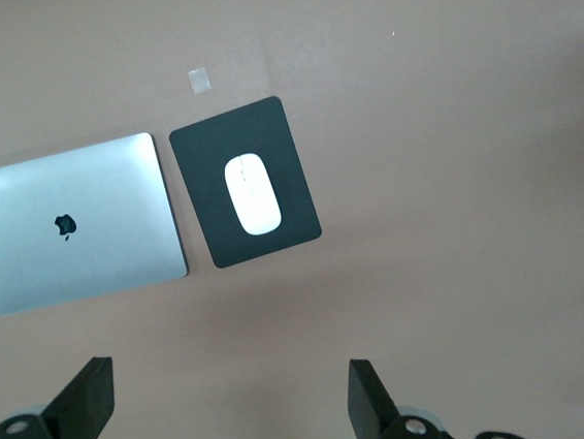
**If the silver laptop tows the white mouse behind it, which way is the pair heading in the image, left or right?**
Left.

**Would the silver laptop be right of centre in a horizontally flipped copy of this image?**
Yes.

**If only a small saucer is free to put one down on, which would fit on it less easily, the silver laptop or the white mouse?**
The silver laptop.

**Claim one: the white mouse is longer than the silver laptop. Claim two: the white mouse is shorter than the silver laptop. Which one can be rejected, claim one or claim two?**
Claim one.

